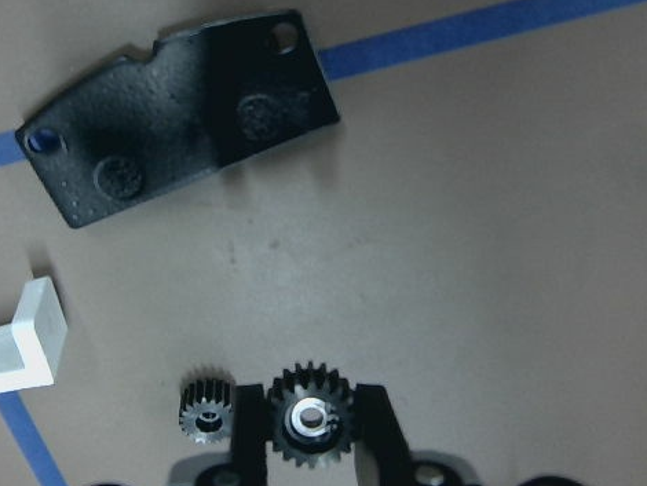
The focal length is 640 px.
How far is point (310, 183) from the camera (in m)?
0.201
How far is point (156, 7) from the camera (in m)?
0.178
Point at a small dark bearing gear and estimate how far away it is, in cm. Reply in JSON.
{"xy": [309, 399], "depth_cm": 14.4}
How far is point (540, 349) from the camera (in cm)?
22.9
